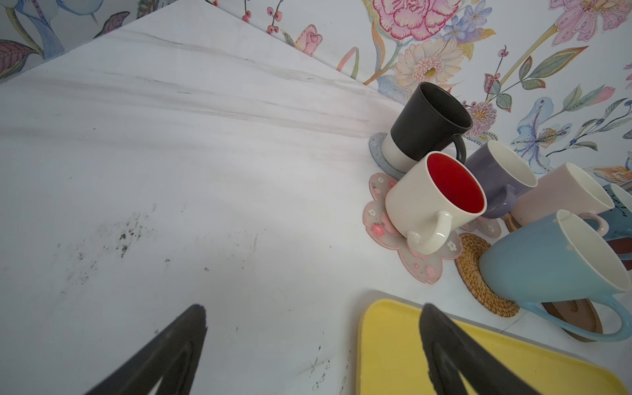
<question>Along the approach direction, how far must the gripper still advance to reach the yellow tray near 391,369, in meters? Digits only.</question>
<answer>0.049</answer>
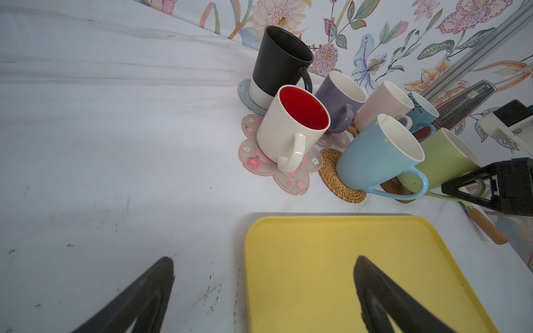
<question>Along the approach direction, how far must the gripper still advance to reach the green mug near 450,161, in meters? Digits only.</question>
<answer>0.205</answer>
